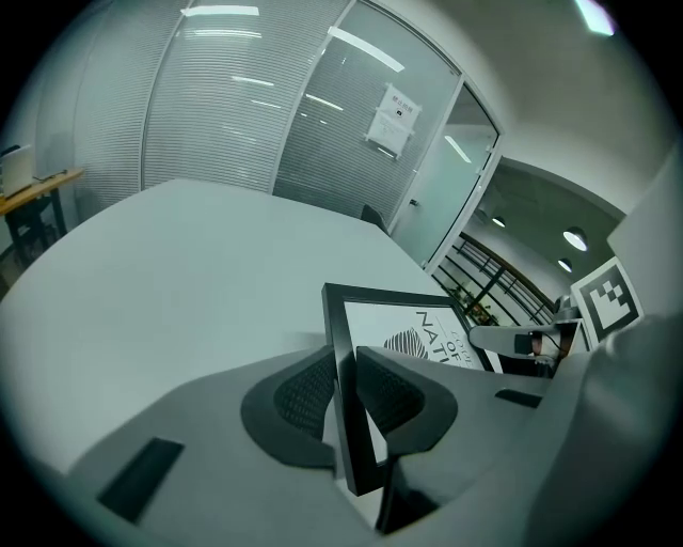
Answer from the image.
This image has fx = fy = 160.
Work out how far the spot at pixel (375, 158) is from the camera's viewpoint. [m] Answer: 1.089 metres
Please tell me the depth of the spot at pixel (469, 155) as seen from the camera. [m] Answer: 1.445 metres
The spot at pixel (199, 213) is it farther from camera than the spot at pixel (210, 349)? True or false? Answer: true
Can you tell how far the spot at pixel (307, 212) is from the camera (m)? Answer: 0.594 metres
Depth estimate for the spot at pixel (196, 260), please. [m] Answer: 0.200 metres
The spot at pixel (196, 260) to the spot at pixel (469, 155), how far (m)? Answer: 2.627 metres
